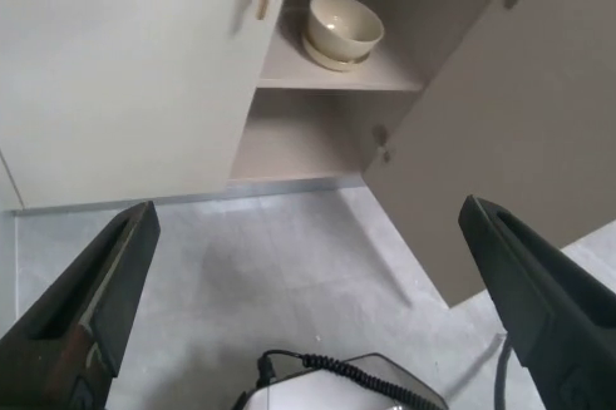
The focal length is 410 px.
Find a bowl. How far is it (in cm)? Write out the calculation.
Position in the image: (353, 25)
Edge pixels: (306, 30), (383, 30)
Size in pixels = 383 - 306 = 77 px
Physical size ~ 14.9 cm
Depth = focal length * physical size / size in pixels = 410 * 14.9 / 77 = 79.3 cm
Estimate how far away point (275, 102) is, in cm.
109.7
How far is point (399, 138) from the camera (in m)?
0.931
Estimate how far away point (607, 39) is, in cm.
56.6
